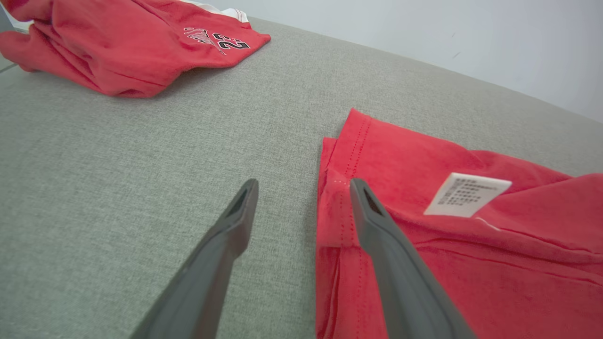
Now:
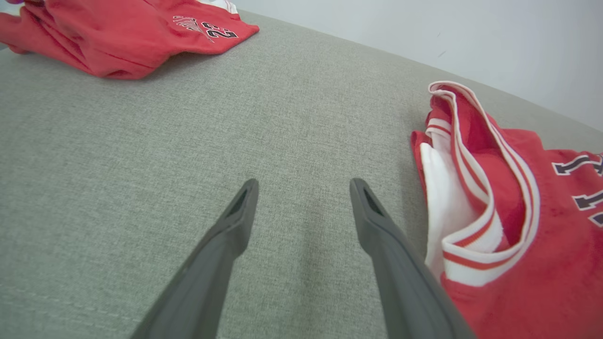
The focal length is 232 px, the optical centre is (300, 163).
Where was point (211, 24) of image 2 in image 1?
[222, 35]
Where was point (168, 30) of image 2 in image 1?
[180, 45]
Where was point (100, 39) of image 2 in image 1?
[110, 58]
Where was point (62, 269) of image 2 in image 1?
[76, 310]
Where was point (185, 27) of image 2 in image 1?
[197, 40]
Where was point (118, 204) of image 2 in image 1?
[131, 236]
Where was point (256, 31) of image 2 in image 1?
[268, 40]
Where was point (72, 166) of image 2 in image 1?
[83, 194]
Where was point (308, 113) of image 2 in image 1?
[327, 128]
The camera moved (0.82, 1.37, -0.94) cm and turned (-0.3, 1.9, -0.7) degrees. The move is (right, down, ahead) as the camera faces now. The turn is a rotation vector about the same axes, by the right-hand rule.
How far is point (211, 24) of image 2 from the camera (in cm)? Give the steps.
Match in image 1: (222, 35)
Lens distortion: small
Corrected for the turn = (222, 35) rotated by (0.3, -1.9, 0.7) degrees = (215, 31)
Shift in y = 31 - 24 = 7 px, too small to triangulate
Depth ≈ 25.2 cm
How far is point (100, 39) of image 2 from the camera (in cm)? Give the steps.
Match in image 1: (110, 58)
Lens distortion: too large to triangulate
Depth ≈ 14.7 cm
